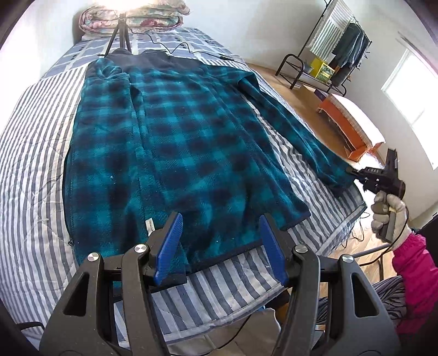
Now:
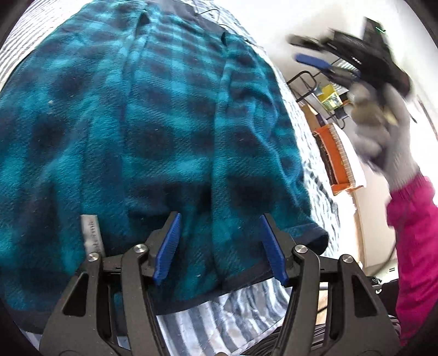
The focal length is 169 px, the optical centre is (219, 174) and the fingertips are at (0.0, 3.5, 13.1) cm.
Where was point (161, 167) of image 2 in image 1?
[184, 190]
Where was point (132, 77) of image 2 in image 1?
[149, 144]
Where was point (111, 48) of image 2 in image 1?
[127, 130]
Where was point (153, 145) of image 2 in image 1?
[176, 180]
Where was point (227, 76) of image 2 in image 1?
[211, 111]
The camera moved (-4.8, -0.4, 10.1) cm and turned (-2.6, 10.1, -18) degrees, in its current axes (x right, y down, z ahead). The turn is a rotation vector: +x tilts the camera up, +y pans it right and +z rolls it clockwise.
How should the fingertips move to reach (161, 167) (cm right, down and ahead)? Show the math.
Same point in image 1: (184, 190)
Lens distortion: too large to triangulate
Depth: about 12.6 cm
Right of the camera: about -4.5 cm
Down from the camera: about -0.5 cm
Offset = (right, down, depth) - fingertips = (-4.5, -0.5, 12.6) - (0.0, 3.5, 13.1) = (-4.5, -4.0, -0.5) cm
Between the fingers? no
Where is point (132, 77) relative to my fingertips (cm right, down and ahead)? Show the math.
Same point in image 1: (149, 144)
Lens distortion: too large to triangulate
Depth: about 12.7 cm
Right of the camera: about -8.3 cm
Down from the camera: about -9.3 cm
Offset = (right, down, depth) - fingertips = (-8.3, -9.3, 12.7) - (0.0, 3.5, 13.1) = (-8.3, -12.8, -0.4) cm
Between the fingers? no
